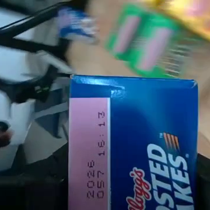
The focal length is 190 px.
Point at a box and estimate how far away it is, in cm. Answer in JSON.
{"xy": [132, 151], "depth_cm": 6.4}
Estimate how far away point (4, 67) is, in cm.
260.5
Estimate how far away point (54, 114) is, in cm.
147.7
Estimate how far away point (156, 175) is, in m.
0.063
